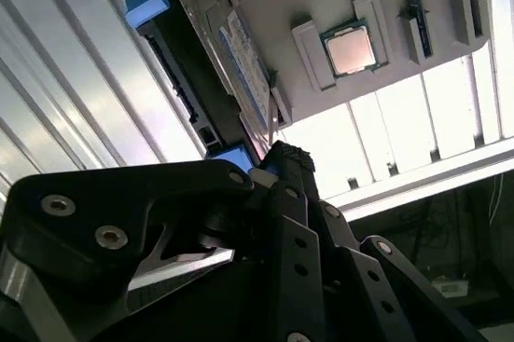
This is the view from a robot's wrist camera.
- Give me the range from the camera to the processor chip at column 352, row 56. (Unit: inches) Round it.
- 11 inches
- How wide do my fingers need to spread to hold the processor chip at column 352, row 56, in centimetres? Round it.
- 3 centimetres
